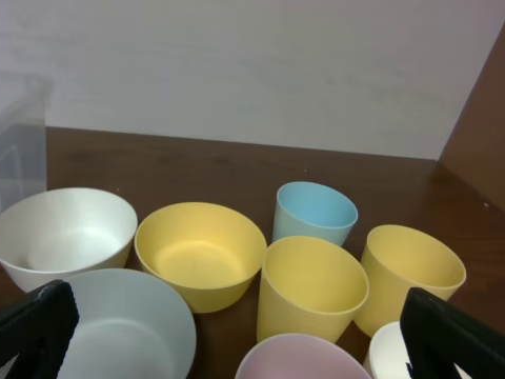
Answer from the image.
<question>Would it be wrong to say the gripper is to the right of the blue cup at (317, 212) in the wrist camera image?</question>
<answer>yes</answer>
<question>If the gripper moves left in the camera's view, relative to the yellow cup at (315, 285) is it heading away from it or toward it?</question>
<answer>away from it</answer>
